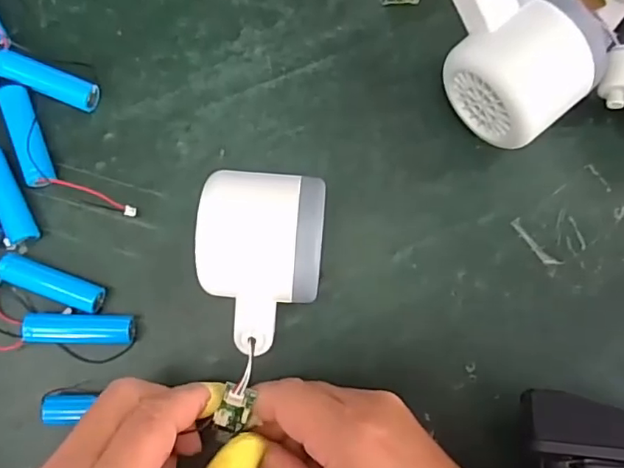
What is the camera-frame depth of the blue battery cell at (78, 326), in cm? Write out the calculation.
Edge pixels: (20, 328), (135, 331)
Actual span across the view ~ 5.7 cm
Apparent span = sqrt((135 - 20)**2 + (331 - 328)**2) = 115 px
Focal length ~ 560 px
Depth = focal length * actual span / apparent span = 560 * 5.7 / 115 = 27.8 cm
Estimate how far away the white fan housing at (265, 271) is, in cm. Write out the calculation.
Edge pixels: (259, 172), (259, 356)
Actual span across the view ~ 8.6 cm
Apparent span = 356 - 172 = 184 px
Depth = focal length * actual span / apparent span = 560 * 8.6 / 184 = 26.2 cm
